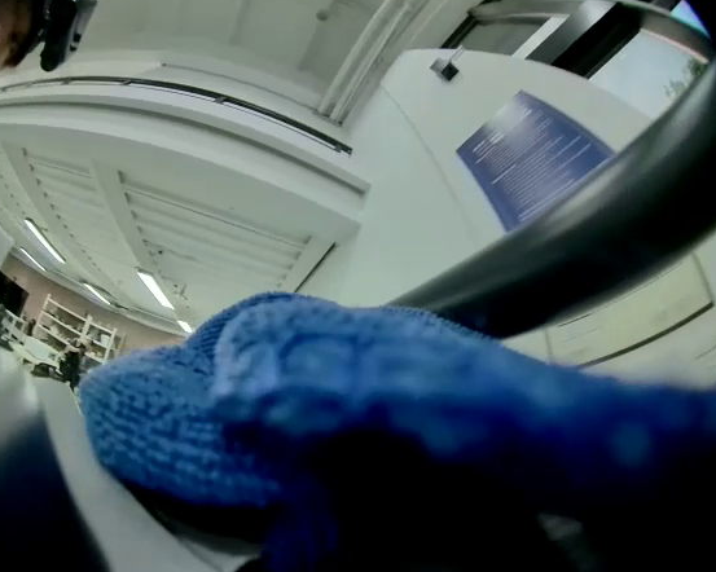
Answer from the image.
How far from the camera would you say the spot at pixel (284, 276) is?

Approx. 204.0 cm

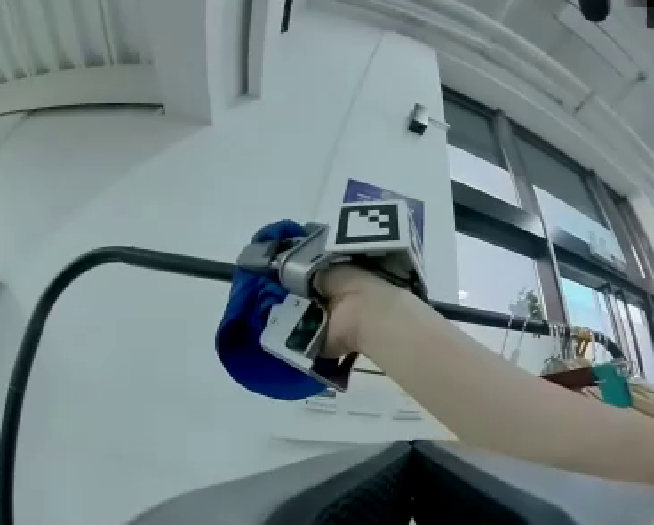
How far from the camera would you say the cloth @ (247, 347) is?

Approx. 27.1 cm

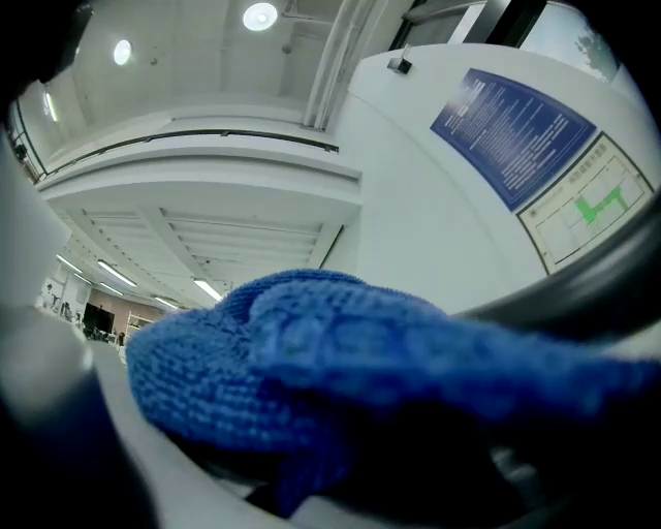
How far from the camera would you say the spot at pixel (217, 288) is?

Approx. 219.6 cm

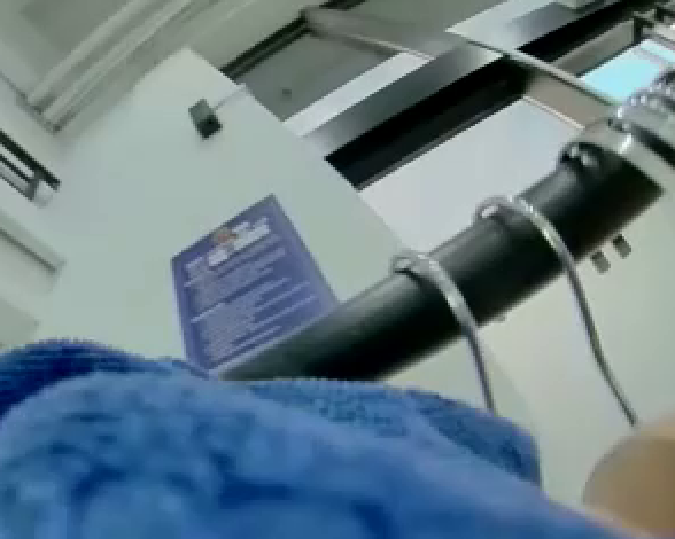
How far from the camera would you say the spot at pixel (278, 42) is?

Approx. 259.1 cm

